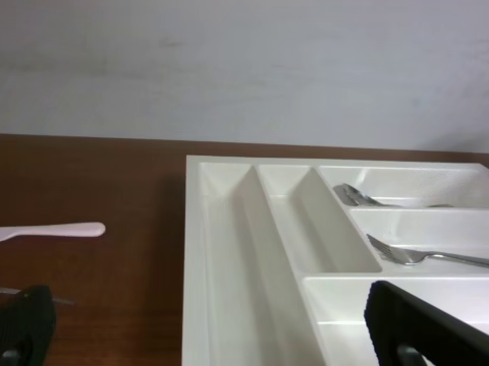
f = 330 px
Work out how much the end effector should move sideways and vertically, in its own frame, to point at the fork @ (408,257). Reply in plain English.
The alignment correction needed for the fork @ (408,257) in the gripper's frame is 21.8 centimetres to the right and 16.3 centimetres down.

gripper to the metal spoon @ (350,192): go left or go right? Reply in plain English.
To center on the metal spoon @ (350,192), the arm must translate right.

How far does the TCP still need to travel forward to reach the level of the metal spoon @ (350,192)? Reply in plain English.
The remaining forward travel before the fingers are even with the metal spoon @ (350,192) is 33.1 centimetres.

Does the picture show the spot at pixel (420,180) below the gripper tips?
No.

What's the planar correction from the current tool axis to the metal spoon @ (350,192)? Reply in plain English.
The alignment correction needed for the metal spoon @ (350,192) in the gripper's own frame is 18.9 centimetres to the right and 13.8 centimetres down.

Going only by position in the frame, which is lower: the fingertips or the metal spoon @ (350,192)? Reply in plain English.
The fingertips are lower in the frame.

